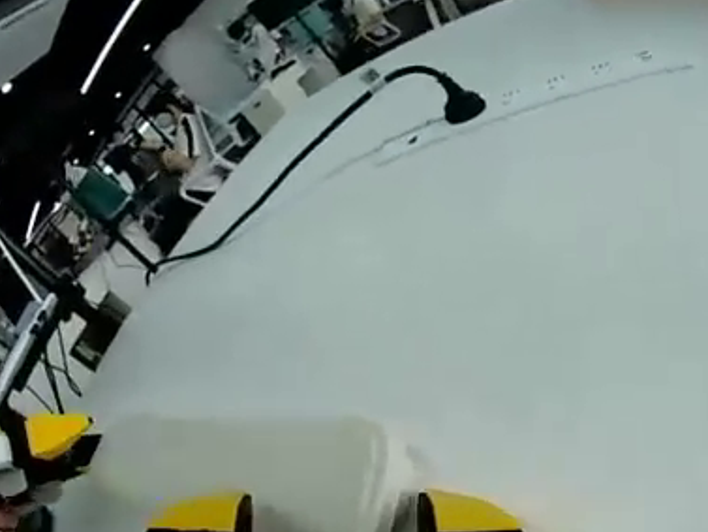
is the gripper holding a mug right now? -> No, there's no mug in the gripper.
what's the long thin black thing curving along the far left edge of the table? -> a black power cord with a plug
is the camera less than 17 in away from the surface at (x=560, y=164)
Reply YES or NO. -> YES.
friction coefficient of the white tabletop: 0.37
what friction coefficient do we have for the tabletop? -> 0.37
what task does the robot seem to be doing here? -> It seems to be handling a translucent whitish object at the tabletop, though the exact goal isn't clear.
